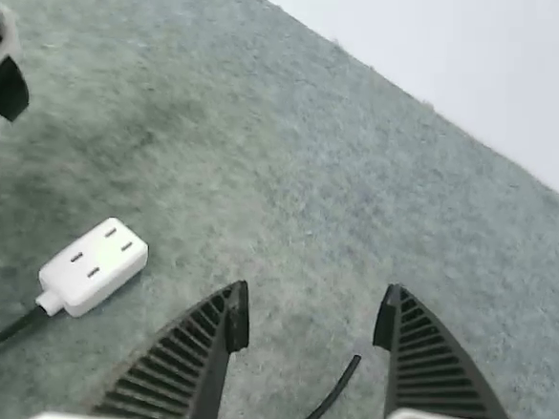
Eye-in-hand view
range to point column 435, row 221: 0.350m
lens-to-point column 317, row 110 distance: 0.374m
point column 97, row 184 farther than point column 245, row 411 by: 0.040m
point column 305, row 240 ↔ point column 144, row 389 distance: 0.217m
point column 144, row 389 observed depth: 0.083m
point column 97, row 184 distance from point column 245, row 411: 0.157m
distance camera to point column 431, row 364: 0.090m
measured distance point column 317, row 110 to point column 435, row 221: 0.137m
